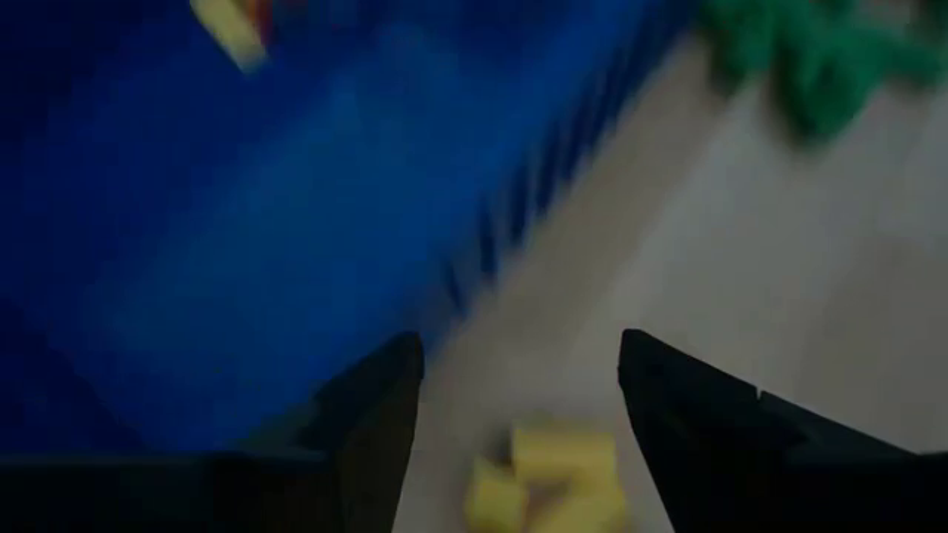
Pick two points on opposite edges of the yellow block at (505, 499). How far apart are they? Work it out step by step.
Actual span ≈ 3.4 cm
Endpoints: (468, 494), (527, 503)
Span in pixels = √((527 - 468)² + (503 - 494)²) = 60 px
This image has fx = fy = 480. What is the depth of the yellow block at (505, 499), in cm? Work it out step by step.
Distance = focal length · actual span / span in pixels = 480 · 3.4 / 60 = 27.2 cm
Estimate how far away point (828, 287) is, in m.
0.33
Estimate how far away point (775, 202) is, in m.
0.35
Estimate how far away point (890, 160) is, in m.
0.36
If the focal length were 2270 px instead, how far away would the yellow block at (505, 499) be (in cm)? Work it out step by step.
Distance = focal length · actual span / span in pixels = 2270 · 3.4 / 60 = 128.6 cm
